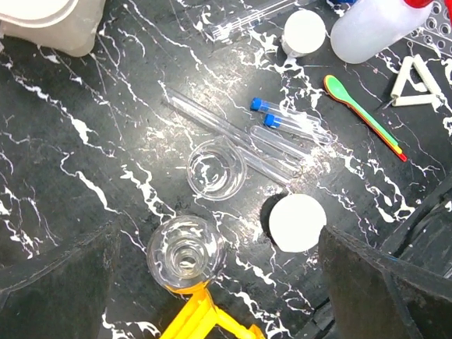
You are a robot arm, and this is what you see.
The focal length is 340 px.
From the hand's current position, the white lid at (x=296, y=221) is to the right.
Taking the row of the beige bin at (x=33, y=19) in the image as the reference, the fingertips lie below it.
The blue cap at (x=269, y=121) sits 26 cm from the gripper's fingertips.
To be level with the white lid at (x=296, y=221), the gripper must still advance 13 cm.
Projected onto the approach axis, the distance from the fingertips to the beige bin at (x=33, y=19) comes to 15 cm.
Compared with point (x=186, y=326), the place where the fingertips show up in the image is higher.
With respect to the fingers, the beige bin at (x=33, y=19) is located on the left.
